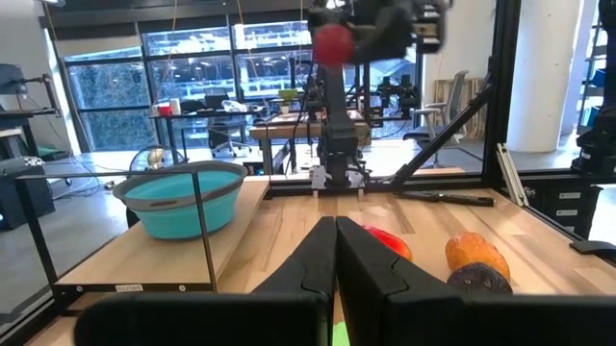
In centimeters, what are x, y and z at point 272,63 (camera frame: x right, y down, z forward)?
(-51.4, -154.4, 428.0)

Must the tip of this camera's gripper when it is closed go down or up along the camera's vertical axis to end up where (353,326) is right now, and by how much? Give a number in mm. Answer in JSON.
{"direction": "down", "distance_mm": 19}

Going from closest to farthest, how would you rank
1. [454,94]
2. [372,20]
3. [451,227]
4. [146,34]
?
[372,20] → [451,227] → [454,94] → [146,34]

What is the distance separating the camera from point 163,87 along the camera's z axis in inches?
173.54

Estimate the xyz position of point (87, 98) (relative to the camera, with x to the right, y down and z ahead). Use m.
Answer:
(-3.211, -1.118, 4.439)

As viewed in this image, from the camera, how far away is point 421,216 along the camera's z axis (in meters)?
0.61

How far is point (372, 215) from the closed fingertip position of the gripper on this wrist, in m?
0.53

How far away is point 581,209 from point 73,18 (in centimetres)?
563.3

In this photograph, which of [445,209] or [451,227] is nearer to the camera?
[451,227]

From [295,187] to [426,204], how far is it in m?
0.30

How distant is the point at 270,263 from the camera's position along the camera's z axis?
1.557 ft

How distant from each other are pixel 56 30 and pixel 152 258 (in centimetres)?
543.3

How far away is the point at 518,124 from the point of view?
360.9 cm

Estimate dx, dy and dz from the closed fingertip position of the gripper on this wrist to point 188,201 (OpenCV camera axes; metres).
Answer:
(-0.166, 0.013, 0.288)

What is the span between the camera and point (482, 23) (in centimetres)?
367.4

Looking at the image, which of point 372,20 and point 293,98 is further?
point 293,98

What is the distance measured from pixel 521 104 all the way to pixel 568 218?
137.77 inches

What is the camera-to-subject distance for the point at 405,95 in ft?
7.74

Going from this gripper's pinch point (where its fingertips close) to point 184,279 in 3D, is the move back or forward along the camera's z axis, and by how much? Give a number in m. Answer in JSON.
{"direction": "forward", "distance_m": 0.258}

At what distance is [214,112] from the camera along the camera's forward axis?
4.30 m

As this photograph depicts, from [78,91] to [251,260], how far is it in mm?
5258

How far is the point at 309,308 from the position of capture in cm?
3.4

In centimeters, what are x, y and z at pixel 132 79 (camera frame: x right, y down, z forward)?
(-252.8, -137.7, 439.3)

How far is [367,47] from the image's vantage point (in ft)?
1.14

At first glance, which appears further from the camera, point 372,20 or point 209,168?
point 209,168

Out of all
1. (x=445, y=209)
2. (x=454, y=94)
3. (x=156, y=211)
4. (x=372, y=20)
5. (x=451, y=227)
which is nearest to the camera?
(x=372, y=20)

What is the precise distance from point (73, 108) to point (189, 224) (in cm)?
528.4
